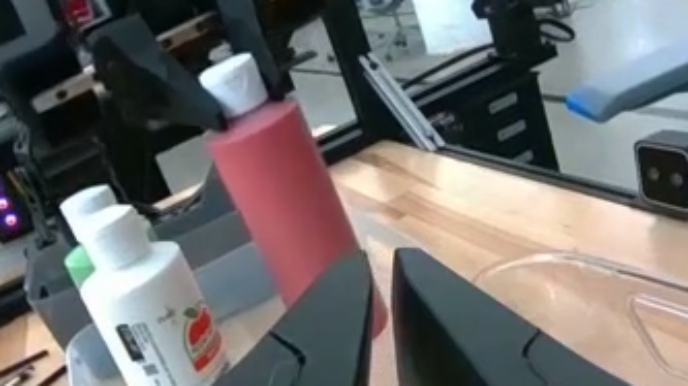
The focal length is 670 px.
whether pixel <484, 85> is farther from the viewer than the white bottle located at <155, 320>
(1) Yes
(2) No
(1)
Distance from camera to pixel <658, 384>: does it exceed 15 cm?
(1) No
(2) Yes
(2)
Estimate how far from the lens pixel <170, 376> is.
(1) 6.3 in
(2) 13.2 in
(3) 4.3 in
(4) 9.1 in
(2)
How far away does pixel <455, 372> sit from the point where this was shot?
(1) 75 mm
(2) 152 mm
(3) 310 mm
(1)
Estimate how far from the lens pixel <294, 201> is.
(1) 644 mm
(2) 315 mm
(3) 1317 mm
(2)
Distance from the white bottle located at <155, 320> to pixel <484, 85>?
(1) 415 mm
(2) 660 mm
(2)
